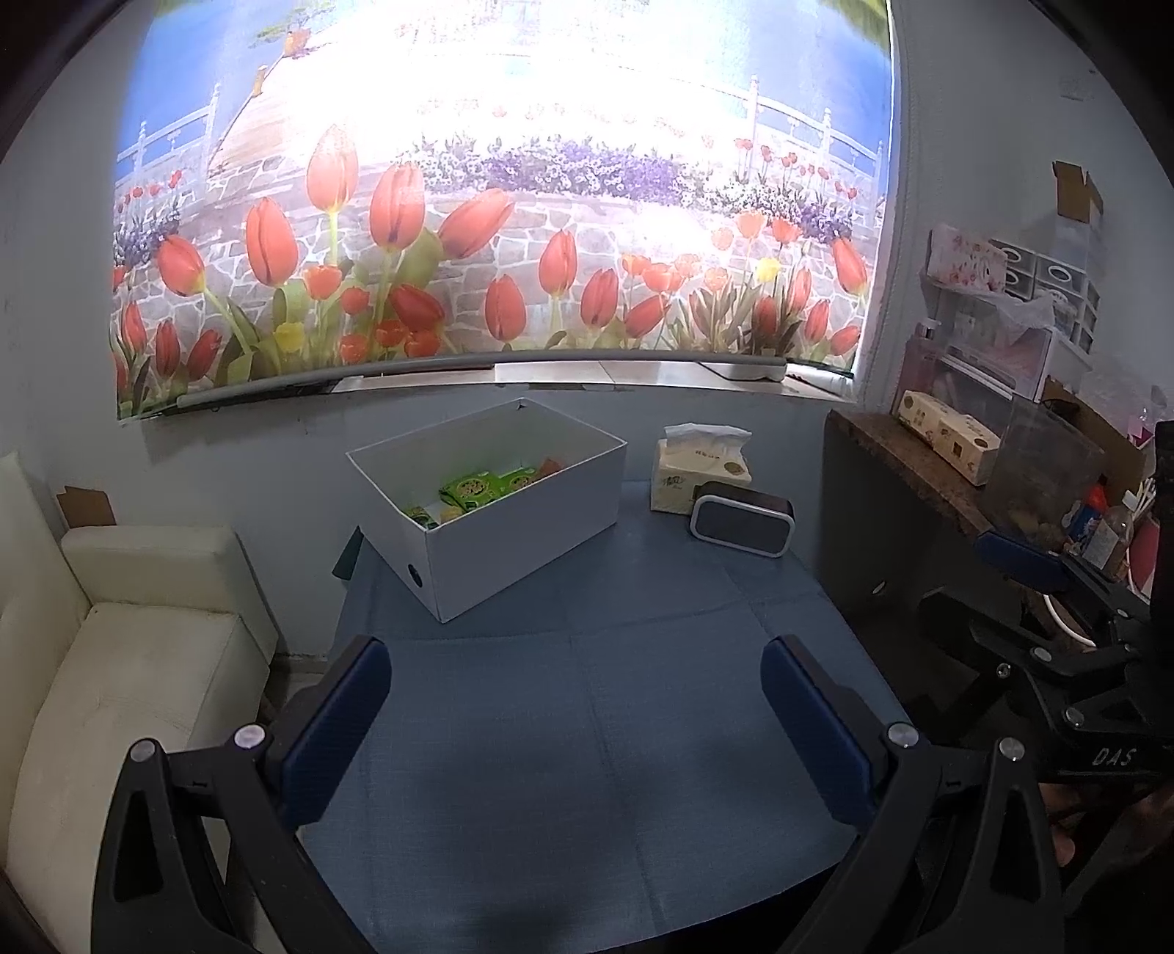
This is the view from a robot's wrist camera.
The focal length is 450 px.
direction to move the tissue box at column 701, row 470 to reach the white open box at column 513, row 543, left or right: left
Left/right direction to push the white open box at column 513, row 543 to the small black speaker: right.
